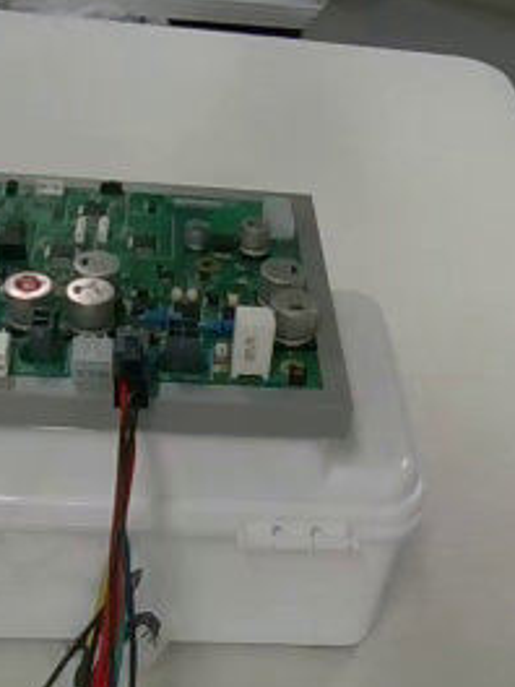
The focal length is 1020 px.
Depth of the spot at pixel (420, 68) from the viewer? Give it in cm. Just the number. -> 110.8
Distance of the spot at pixel (159, 662) from the lens? Give it in cm. Just the number. -> 45.5
Straight-line distance, the spot at pixel (159, 662) to the spot at pixel (42, 368)? Give it in cm. Just the number. -> 15.8
